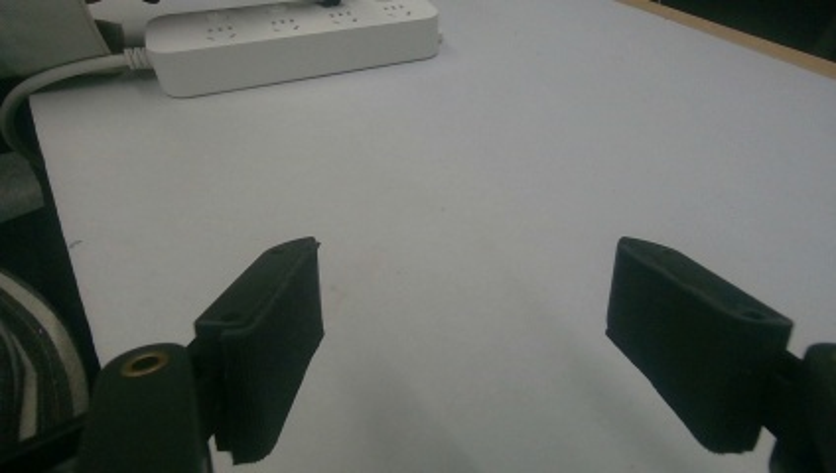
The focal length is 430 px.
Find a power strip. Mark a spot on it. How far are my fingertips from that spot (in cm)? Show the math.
Where the fingertips would meet: pixel (451, 261), depth ≈ 11.2 cm
Power strip: pixel (239, 48), depth ≈ 27.8 cm
Forward = object depth − fingertip depth = 27.8 − 11.2 = 16.6 cm
Right of the fingertips ≈ -12.5 cm
Down from the fingertips ≈ -12.9 cm
Distance = √(forward² + right² + down²) = √(16.6² + (-12.5)² + (-12.9)²) = 24.5 cm
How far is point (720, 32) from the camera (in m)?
0.396
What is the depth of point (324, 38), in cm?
29.4
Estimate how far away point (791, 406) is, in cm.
6.4
